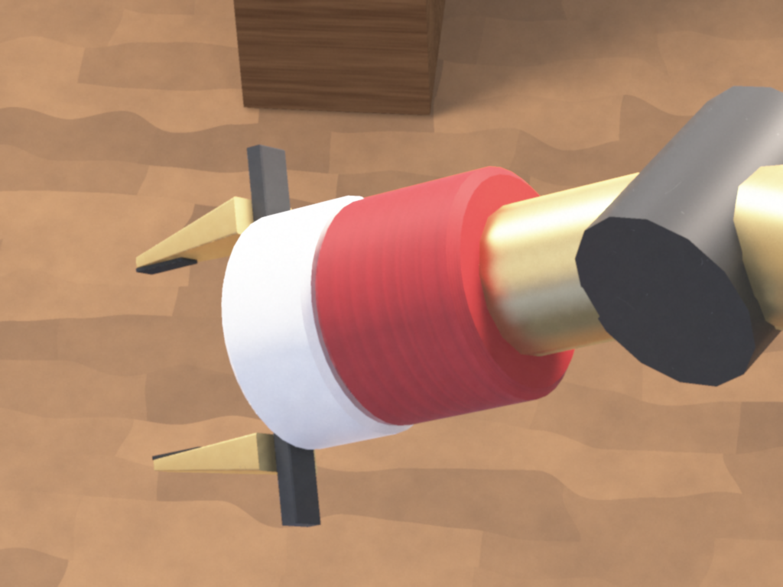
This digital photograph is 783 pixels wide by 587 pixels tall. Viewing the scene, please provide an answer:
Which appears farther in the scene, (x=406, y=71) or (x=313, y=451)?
(x=406, y=71)

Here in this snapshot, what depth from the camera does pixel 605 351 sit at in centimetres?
248.2

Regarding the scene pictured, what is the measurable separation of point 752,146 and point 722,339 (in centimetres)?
5.6

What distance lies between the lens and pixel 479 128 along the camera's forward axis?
2668 mm

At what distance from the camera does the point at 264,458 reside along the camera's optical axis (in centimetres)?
96.4

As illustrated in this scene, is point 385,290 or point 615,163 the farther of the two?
point 615,163

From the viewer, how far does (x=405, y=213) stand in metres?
0.923

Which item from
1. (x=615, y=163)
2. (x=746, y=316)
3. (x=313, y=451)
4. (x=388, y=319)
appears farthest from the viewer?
(x=615, y=163)

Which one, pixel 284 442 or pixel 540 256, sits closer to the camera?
pixel 540 256

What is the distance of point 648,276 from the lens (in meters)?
0.872

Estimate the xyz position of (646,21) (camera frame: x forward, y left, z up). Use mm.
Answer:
(2757, -227, 243)

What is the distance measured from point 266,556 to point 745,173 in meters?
1.512

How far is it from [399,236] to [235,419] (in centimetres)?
153.8

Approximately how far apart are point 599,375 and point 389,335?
1.558 metres

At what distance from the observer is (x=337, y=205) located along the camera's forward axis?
37.55 inches

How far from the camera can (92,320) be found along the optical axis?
252.7cm

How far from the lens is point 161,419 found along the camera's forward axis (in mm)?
2449

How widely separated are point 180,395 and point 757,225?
5.380 feet

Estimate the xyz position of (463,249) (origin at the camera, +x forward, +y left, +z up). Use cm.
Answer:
(90.7, -2.1, 1.3)

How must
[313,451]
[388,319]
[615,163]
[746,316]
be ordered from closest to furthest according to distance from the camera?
[746,316] < [388,319] < [313,451] < [615,163]

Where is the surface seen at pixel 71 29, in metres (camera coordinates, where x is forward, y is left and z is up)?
(2.777, 0.287, 0.237)

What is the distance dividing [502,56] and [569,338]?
1.834 meters

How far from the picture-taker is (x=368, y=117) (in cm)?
268.3
